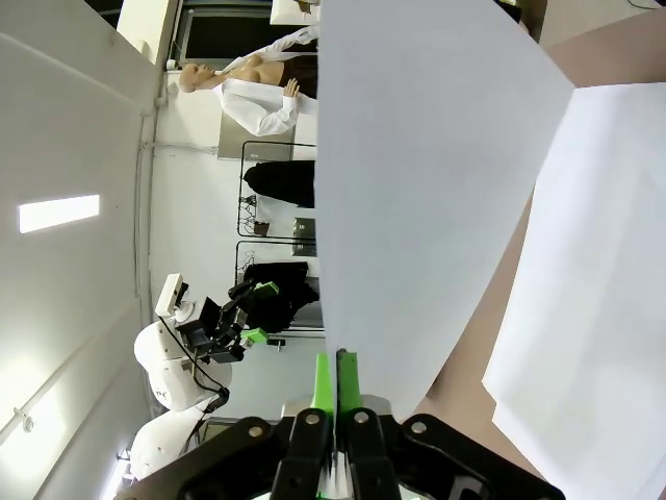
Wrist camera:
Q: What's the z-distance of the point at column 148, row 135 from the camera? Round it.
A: Roughly 370 cm.
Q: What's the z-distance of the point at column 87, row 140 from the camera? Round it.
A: Roughly 258 cm.
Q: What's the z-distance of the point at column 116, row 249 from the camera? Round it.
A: Roughly 344 cm.
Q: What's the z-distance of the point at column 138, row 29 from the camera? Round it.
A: Roughly 317 cm.
